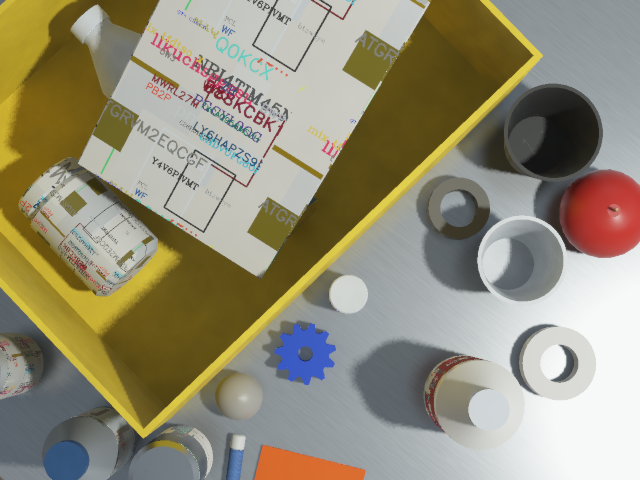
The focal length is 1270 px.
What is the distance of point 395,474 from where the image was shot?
107.6 centimetres

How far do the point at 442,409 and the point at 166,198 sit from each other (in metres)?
0.263

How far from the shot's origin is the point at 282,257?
3.554ft

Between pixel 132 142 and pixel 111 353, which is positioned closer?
pixel 132 142

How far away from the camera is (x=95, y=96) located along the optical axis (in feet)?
3.577

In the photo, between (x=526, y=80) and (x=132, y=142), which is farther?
(x=526, y=80)

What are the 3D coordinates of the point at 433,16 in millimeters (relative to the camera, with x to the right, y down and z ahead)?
(96, -188, 1071)

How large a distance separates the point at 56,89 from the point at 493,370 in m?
0.443

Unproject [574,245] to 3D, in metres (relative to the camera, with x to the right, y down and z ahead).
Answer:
(0.211, 0.005, 1.053)

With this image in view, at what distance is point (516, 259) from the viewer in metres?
1.083

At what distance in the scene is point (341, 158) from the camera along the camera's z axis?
1088 mm

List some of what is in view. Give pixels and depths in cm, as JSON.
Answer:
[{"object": "ball", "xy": [238, 396], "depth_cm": 104.0}]

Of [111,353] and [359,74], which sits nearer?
[359,74]

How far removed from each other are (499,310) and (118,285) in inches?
12.68

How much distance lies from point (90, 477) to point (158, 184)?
8.78 inches

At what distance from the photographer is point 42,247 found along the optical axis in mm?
1083

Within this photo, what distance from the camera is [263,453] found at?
1074mm

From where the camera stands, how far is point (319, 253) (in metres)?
1.083
